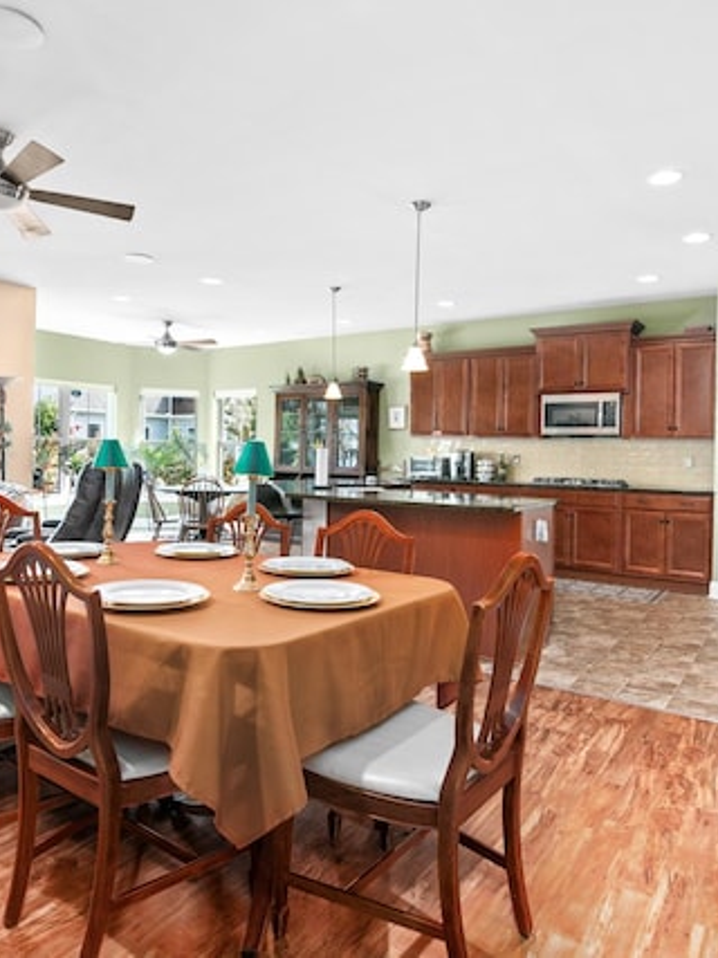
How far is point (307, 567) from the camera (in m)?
2.436
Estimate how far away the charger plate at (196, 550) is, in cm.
279.0
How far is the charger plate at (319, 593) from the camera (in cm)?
199.7
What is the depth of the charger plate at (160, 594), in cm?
193.8
